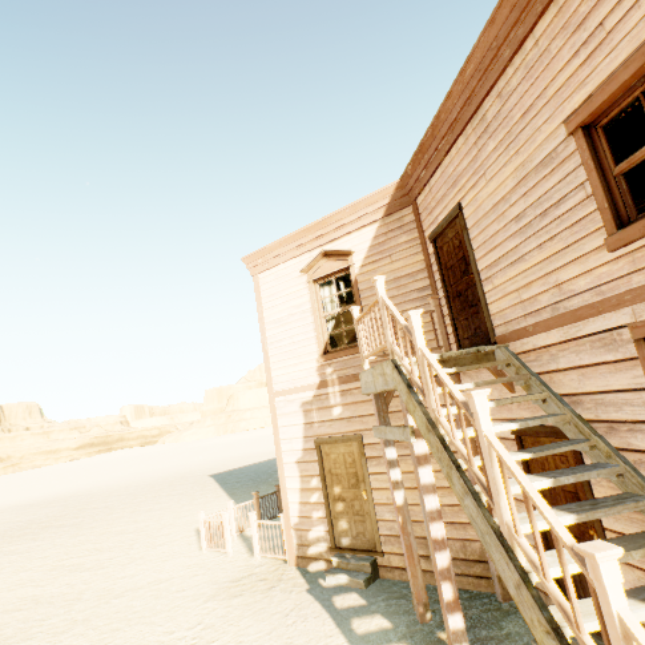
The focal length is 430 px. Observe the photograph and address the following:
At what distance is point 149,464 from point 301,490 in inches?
1754

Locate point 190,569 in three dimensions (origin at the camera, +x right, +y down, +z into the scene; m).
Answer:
(-3.09, 5.74, 10.04)

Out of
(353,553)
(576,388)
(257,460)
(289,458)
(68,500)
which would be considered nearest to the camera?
(576,388)

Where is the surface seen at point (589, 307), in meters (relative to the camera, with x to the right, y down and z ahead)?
(2.59, -0.15, 4.25)

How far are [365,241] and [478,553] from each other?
5819mm

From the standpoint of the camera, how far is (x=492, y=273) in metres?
5.82

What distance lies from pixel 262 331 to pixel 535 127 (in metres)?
7.17

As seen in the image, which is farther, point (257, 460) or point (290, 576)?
point (257, 460)

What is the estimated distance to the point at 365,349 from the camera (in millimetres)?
7072

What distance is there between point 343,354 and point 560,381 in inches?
177

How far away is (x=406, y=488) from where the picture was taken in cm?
787

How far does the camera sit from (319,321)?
30.5ft

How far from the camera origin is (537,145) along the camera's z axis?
182 inches

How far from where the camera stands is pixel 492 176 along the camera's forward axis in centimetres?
549

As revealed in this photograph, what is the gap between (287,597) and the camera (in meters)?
7.78

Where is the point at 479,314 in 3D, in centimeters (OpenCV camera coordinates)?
(228, -13, 632)

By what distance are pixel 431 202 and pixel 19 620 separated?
11.3m

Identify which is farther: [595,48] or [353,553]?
[353,553]

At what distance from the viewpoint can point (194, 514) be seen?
54.0 ft

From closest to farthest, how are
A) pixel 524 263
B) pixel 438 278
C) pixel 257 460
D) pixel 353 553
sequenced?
pixel 524 263, pixel 438 278, pixel 353 553, pixel 257 460

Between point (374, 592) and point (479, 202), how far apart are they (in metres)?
6.58

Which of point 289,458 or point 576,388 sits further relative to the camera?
point 289,458

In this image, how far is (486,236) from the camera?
5843mm
